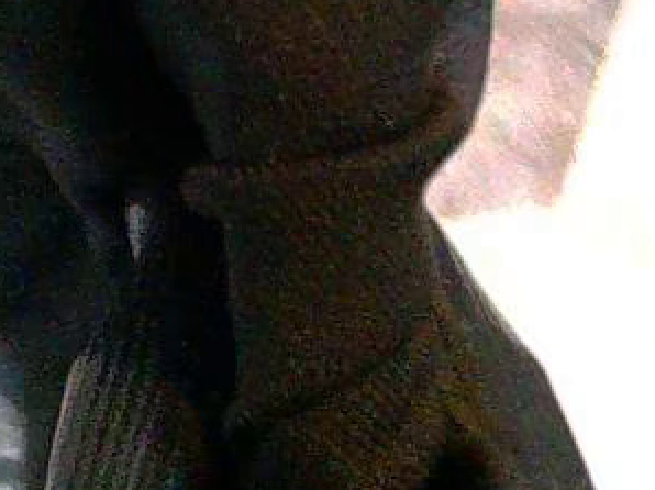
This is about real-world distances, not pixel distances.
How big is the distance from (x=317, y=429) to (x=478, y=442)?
0.034 feet

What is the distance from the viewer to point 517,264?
0.810 m

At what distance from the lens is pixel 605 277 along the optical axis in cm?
82.2

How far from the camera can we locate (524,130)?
2.780 ft

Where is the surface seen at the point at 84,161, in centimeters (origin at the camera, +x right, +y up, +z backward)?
(-2.2, 0.7, -7.8)

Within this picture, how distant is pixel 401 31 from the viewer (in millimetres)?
59

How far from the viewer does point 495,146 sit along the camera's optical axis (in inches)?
33.00

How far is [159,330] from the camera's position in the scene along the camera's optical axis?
6.5 centimetres

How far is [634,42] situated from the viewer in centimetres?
89.4

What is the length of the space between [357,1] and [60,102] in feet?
0.094

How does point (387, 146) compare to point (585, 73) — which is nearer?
point (387, 146)

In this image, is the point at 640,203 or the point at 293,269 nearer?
the point at 293,269

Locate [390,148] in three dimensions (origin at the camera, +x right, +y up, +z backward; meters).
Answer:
(0.004, 0.006, -0.059)

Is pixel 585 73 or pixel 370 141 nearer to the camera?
pixel 370 141

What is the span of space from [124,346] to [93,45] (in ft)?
0.078

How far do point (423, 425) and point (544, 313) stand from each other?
76.4 centimetres

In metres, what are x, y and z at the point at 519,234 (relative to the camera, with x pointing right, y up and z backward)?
(0.166, 0.012, -0.819)

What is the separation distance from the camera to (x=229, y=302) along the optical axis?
0.066 m

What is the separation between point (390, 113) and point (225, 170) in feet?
0.038

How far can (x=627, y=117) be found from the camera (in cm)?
87.0
